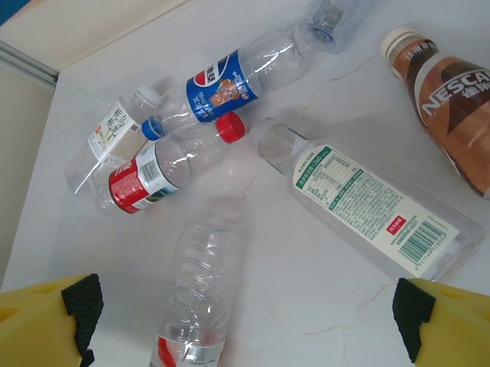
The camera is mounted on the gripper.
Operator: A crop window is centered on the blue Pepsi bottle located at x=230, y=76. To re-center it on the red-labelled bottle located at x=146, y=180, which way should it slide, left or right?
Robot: left
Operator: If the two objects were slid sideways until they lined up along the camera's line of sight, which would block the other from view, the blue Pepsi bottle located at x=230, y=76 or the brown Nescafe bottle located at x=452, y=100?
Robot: the brown Nescafe bottle
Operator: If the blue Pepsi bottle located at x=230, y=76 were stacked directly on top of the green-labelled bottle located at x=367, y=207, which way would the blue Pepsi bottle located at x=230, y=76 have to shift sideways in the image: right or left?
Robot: right
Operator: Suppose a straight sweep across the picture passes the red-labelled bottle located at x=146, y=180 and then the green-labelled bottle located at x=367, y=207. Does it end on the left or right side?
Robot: right
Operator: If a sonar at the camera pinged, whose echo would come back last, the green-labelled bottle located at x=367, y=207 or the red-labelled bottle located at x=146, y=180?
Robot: the red-labelled bottle
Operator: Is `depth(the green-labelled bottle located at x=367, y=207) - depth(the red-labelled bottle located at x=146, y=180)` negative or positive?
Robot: negative
